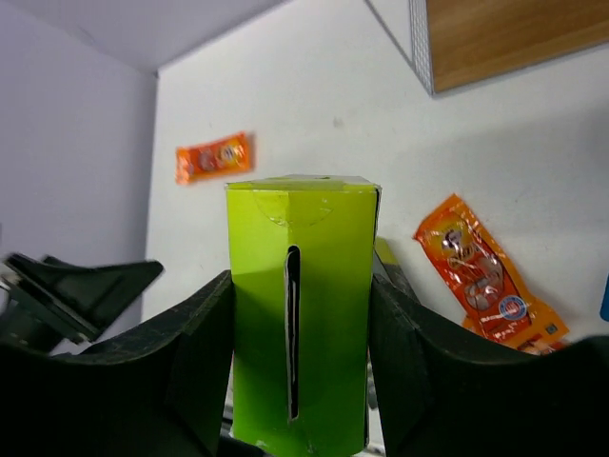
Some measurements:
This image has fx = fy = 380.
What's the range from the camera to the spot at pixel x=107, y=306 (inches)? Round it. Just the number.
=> 13
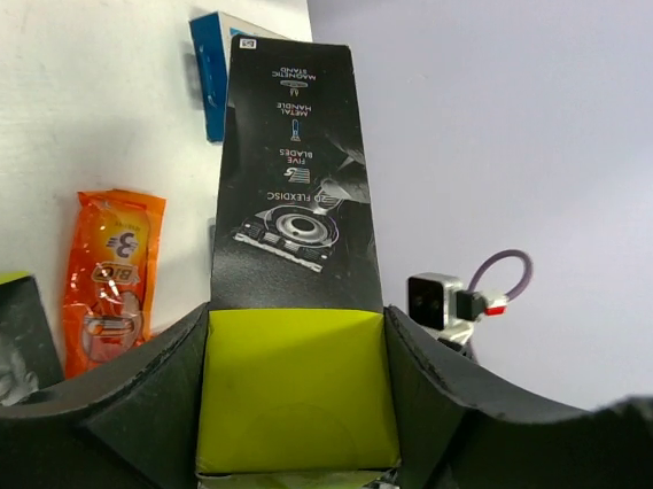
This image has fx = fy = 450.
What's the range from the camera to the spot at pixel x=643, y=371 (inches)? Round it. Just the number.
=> 26
